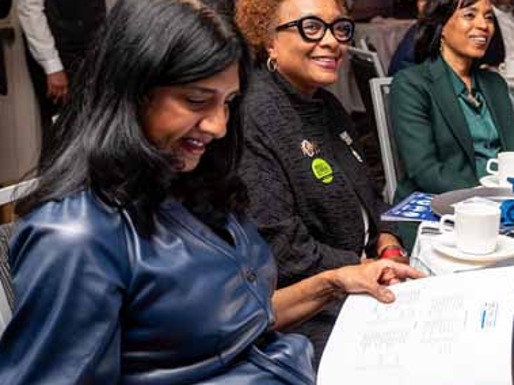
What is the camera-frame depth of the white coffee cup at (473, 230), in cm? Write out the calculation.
Edges: (476, 198), (476, 254)
Actual size across the line of sight ≈ 10.5 cm
Size in pixels = 254 − 198 = 56 px
Focal length ≈ 880 px
Depth = focal length × actual size ÷ size in pixels = 880 × 10.5 ÷ 56 = 165.0 cm
